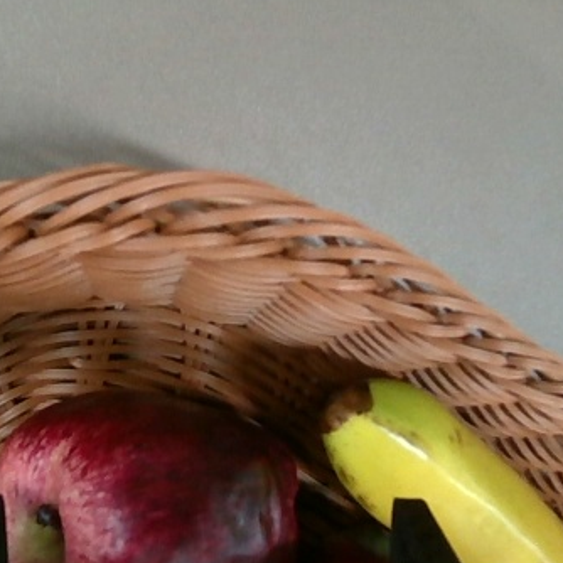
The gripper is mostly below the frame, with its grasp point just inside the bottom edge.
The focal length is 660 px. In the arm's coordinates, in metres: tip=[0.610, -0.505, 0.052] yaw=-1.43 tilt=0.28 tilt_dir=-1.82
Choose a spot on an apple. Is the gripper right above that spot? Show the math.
Apple: at (147, 535)
Where the gripper would land: (198, 535)
Offset right in the image ≈ -0.015 m
Offset up in the image ≈ 0.014 m
Image right, in the arm's axes = (cos(yaw), sin(yaw)) = (cos(-1.43), sin(-1.43)) = (0.140, -0.990)
Image up, in the arm's axes = (-sin(yaw), cos(yaw)) = (0.990, 0.140)
Move = offset right × image right + offset up × image up = -0.015 × (0.140, -0.990) + 0.014 × (0.990, 0.140) = (0.012, 0.017) m
New position = tip + move = (0.610, -0.505) + (0.012, 0.017) = (0.622, -0.488) m
Distance to move = √(0.012² + 0.017²) = 0.021 m
Lined up (within 0.02 m)? 0.021 ≥ 0.02, so no
